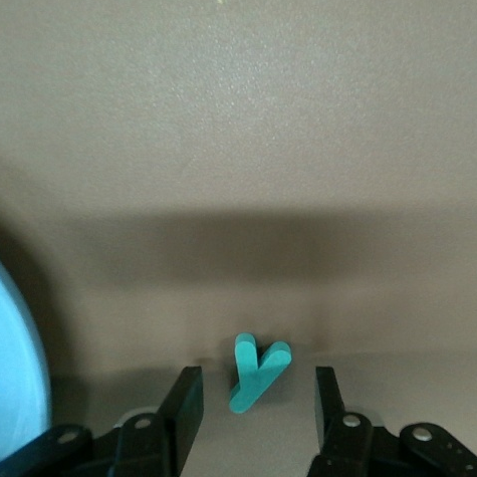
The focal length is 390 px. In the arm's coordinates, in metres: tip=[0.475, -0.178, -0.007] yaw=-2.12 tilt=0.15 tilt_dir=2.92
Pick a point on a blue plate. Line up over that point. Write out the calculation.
Blue plate: at (3, 379)
Where the gripper would land: (257, 387)
Error right in the image: about -0.100 m
Error up in the image: about 0.012 m
Image right, in the arm's axes = (cos(yaw), sin(yaw)) = (cos(-2.12), sin(-2.12)) = (-0.522, -0.853)
Image up, in the arm's axes = (-sin(yaw), cos(yaw)) = (0.853, -0.522)
Move = error right * image right + error up * image up = -0.100 * (-0.522, -0.853) + 0.012 * (0.853, -0.522) = (0.062, 0.079) m
Goal = tip + move = (0.475, -0.178) + (0.062, 0.079) = (0.537, -0.099) m
Distance to move = sqrt(0.062^2 + 0.079^2) = 0.100 m
Lined up already (within 0.02 m)? 0.100 >= 0.02, so no
